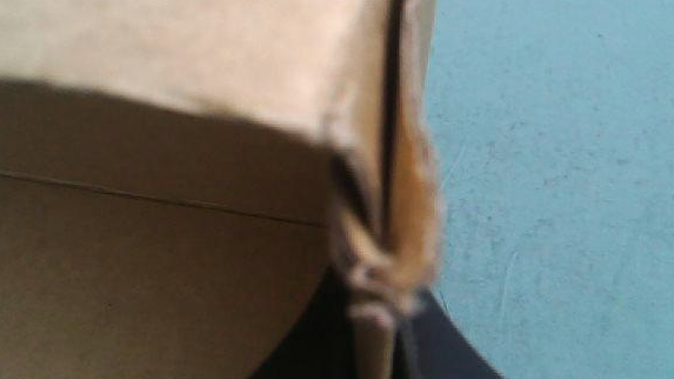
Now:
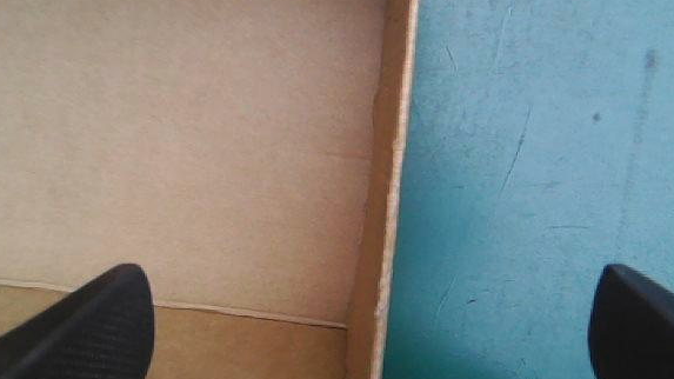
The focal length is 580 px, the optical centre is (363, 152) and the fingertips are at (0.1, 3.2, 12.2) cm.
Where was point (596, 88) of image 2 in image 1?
[624, 363]
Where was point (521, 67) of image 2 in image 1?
[531, 327]
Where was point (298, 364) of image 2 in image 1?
out of view
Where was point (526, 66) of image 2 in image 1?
[536, 326]
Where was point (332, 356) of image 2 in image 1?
out of view
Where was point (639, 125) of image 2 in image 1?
out of view
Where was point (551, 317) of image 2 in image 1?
out of view
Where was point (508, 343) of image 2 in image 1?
out of view
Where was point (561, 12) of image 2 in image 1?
[575, 265]
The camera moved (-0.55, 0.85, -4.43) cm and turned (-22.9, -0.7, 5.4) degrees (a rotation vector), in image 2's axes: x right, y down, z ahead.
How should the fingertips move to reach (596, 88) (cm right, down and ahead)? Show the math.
Match in image 1: (624, 363)
Lens distortion: small
Corrected for the turn = (624, 363) rotated by (22.9, 0.7, -5.4) degrees = (626, 99)
Parallax in x = 626 - 596 = 30 px
Pixels from centre = 626 - 363 = 263 px
Depth = (focal length * move right - pixels from centre * move ahead) / parallax = (580 * (-0.55) - 263 * (-4.43)) / 30 = (-319 - (-1165.09)) / 30 = 846.09 / 30 = 28.2 cm
Right of the camera = (x - centre x) * depth / focal length = (596 - 363) * 28.2 / 580 = 11.3 cm
Down from the camera = (y - centre y) * depth / focal length = (88 - 152) * 28.2 / 580 = -3.1 cm
Offset = (right, down, depth) - fingertips = (11.3, -3.1, 28.2) - (0.1, 3.2, 12.2) = (11.2, -6.3, 16.0) cm
Is that point where the fingertips would close? no
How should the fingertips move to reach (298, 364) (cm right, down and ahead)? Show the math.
Match in image 1: out of view, so can't triangulate
Depth ≈ 24.4 cm
Right of the camera = (x - centre x) * depth / focal length = (298 - 363) * 24.4 / 580 = -2.7 cm
Down from the camera = (y - centre y) * depth / focal length = (364 - 152) * 24.4 / 580 = 8.9 cm
Offset = (right, down, depth) - fingertips = (-2.7, 8.9, 24.4) - (0.1, 3.2, 12.2) = (-2.8, 5.7, 12.2) cm
Is that point where the fingertips would close? no
